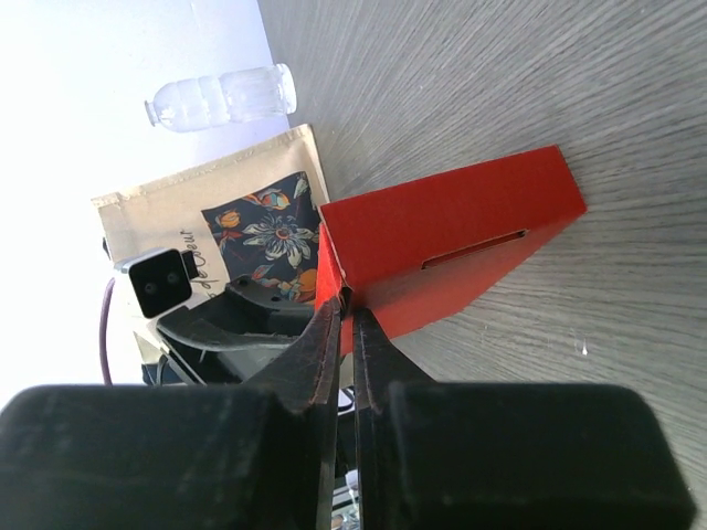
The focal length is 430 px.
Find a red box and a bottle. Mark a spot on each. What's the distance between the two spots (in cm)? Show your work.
Red box: pixel (415, 247), depth ≈ 12.0 cm
Bottle: pixel (200, 104), depth ≈ 53.5 cm
Gap in the image plane ≈ 28.6 cm
Depth gap = 53.5 - 12.0 = 41.5 cm
Distance = sqrt(gap in the image plane^2 + depth gap^2) = sqrt(28.6^2 + 41.5^2) = 50.4 cm
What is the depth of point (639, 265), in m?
0.121
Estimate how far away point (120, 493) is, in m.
0.030
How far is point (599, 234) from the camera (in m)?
0.132
